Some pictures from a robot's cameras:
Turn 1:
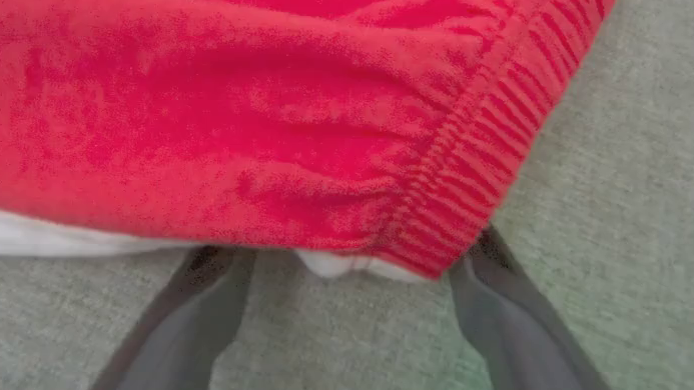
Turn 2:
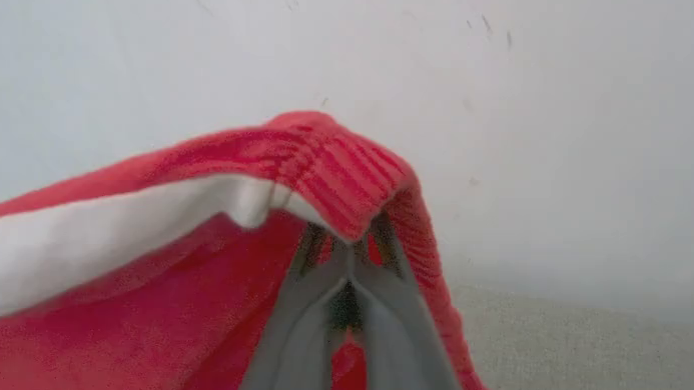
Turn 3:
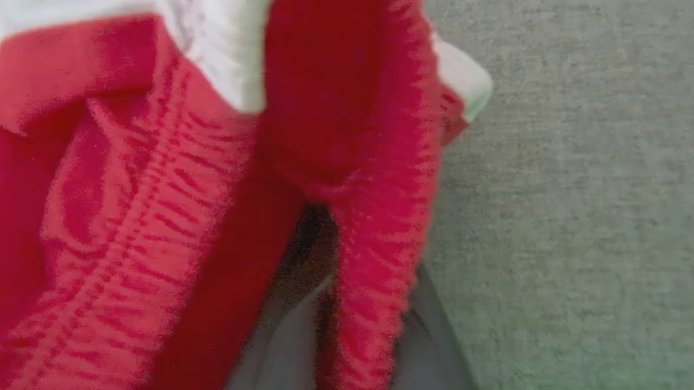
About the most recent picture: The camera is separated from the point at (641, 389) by 9 centimetres.
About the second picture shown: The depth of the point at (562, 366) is 37 centimetres.
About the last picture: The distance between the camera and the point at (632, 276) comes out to 9 centimetres.
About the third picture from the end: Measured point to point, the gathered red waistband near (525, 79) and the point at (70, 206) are 8 centimetres apart.
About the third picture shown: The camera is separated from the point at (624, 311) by 9 centimetres.
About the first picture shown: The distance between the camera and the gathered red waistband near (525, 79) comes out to 9 centimetres.
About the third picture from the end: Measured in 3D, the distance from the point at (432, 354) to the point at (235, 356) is 4 centimetres.
